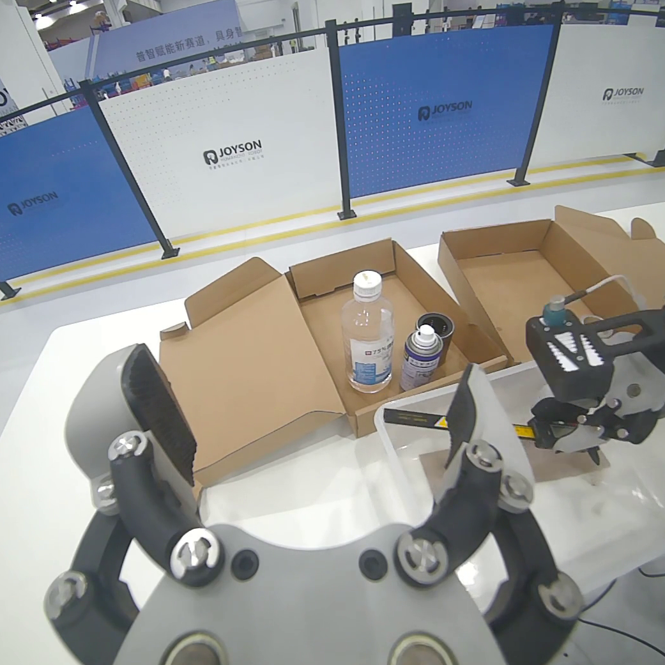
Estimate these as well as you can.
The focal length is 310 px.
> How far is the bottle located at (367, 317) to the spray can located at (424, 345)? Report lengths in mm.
Approx. 78 mm.
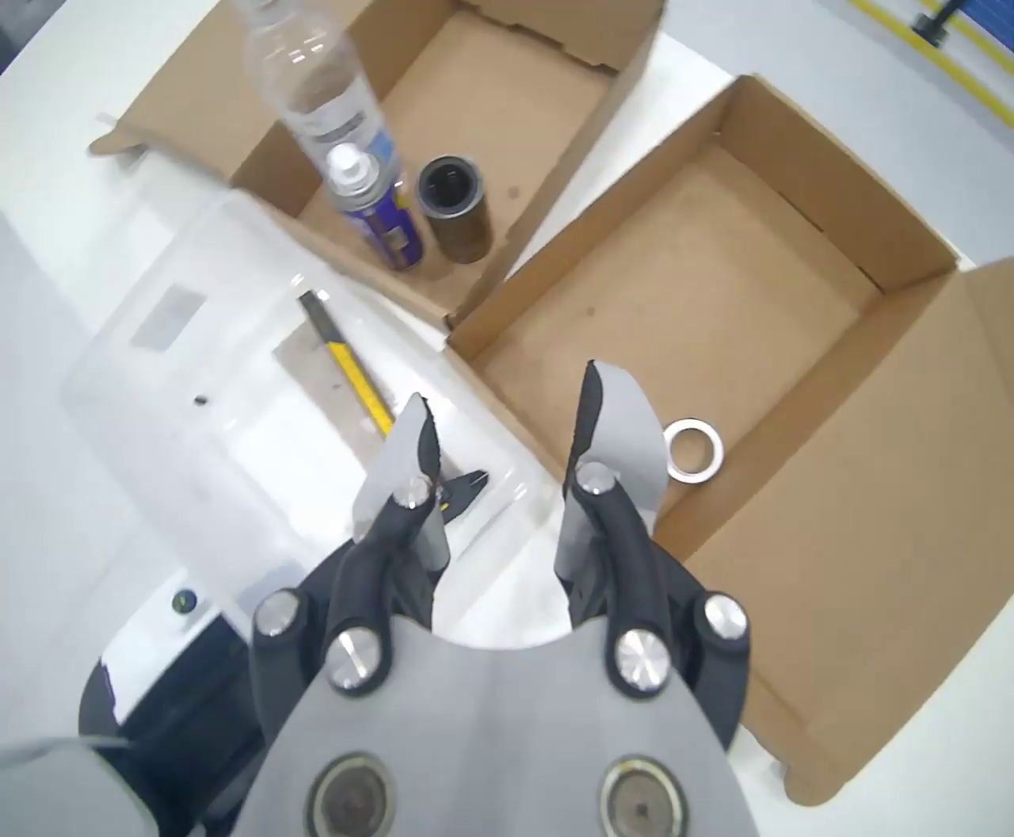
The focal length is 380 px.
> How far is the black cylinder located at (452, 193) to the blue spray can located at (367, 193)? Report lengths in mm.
Approx. 74 mm.
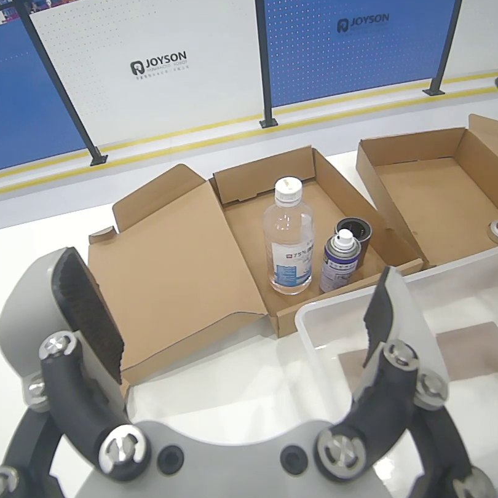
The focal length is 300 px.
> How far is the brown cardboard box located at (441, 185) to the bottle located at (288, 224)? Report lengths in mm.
Approx. 396 mm.
